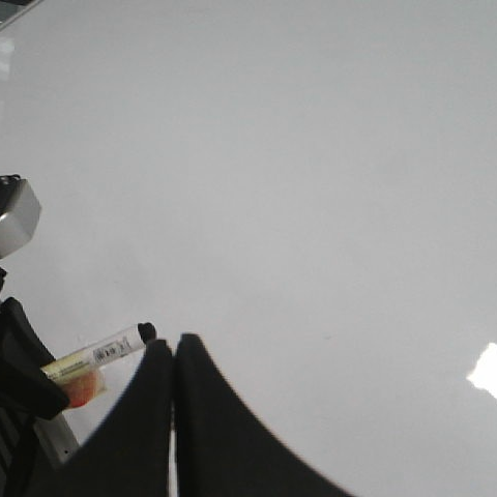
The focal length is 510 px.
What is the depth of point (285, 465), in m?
0.066
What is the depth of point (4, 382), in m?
0.303
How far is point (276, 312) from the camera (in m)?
0.412
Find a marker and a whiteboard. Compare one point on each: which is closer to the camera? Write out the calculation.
Marker: pixel (128, 341), depth ~ 33.4 cm
Whiteboard: pixel (267, 178), depth ~ 48.9 cm
Comparison: 33.4 < 48.9
Closer: marker
